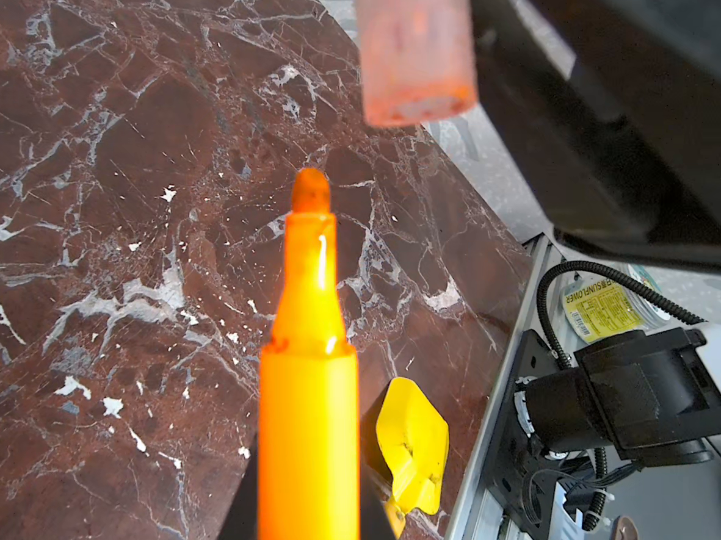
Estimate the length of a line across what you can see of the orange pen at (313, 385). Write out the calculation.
Physical size ≈ 1.5 cm
Edges: (260, 386), (357, 385)
Size in pixels = √((357 − 260)² + (386 − 385)²) = 97 px
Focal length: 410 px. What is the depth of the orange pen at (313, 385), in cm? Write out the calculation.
Distance from the camera = focal length × physical size / size in pixels = 410 × 1.5 / 97 = 6.3 cm
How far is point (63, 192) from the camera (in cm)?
26.5
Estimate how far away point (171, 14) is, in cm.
40.7
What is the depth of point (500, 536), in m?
0.33
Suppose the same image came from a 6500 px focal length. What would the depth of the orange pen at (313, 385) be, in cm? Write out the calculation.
Distance from the camera = focal length × physical size / size in pixels = 6500 × 1.5 / 97 = 100.5 cm
